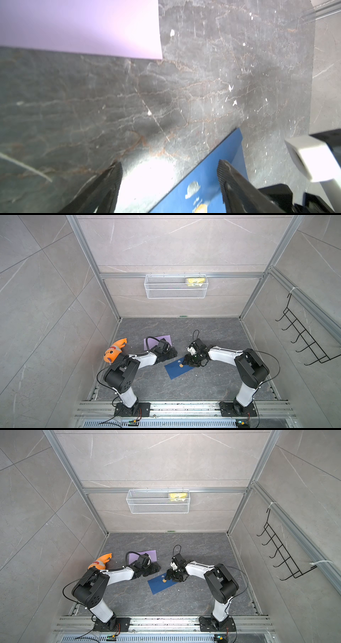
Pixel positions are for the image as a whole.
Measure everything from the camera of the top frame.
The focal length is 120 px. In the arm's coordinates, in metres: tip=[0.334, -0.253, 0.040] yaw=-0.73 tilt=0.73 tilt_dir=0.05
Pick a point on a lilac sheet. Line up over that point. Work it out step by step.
Lilac sheet: at (79, 25)
Where the gripper would land: (157, 158)
Gap right in the image ≈ -0.060 m
Gap up in the image ≈ 0.099 m
Image right, in the arm's axes = (cos(yaw), sin(yaw)) = (cos(-0.73), sin(-0.73)) = (0.745, -0.667)
Image up, in the arm's axes = (-sin(yaw), cos(yaw)) = (0.667, 0.745)
Move = gap right × image right + gap up × image up = -0.060 × (0.745, -0.667) + 0.099 × (0.667, 0.745) = (0.021, 0.114) m
Goal = tip + move = (0.334, -0.253) + (0.021, 0.114) = (0.355, -0.139) m
Length of the move = √(0.021² + 0.114²) = 0.116 m
Lined up before moving (within 0.02 m)? 0.116 ≥ 0.02, so no
